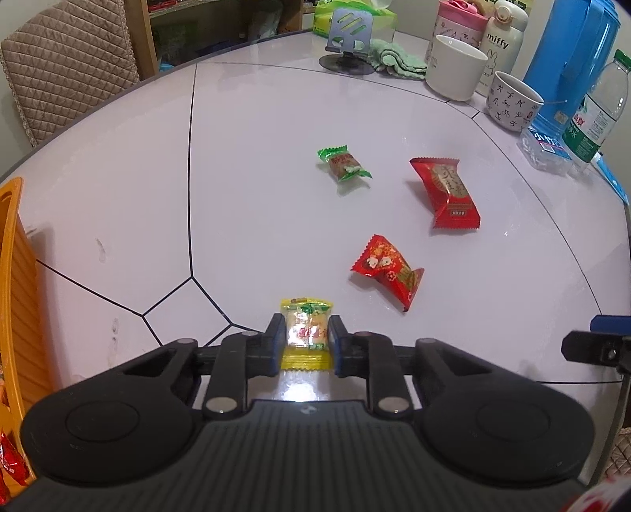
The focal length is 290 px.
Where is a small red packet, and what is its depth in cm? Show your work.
Pixel: (389, 272)
Edge pixels: (363, 250), (416, 291)
Span in the image = sqrt((416 - 363)^2 + (291 - 250)^2) = 67 px
Actual span: about 4.4 cm
Distance = focal length * actual span / span in the image = 290 * 4.4 / 67 = 19.0 cm
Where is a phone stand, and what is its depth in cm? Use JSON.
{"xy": [347, 43], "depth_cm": 34.0}
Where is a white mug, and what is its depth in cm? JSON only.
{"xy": [454, 73], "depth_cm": 32.2}
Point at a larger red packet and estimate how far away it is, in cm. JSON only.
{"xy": [448, 191], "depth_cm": 20.9}
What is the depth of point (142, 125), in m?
0.286
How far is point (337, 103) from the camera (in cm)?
32.2
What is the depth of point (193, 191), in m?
0.231
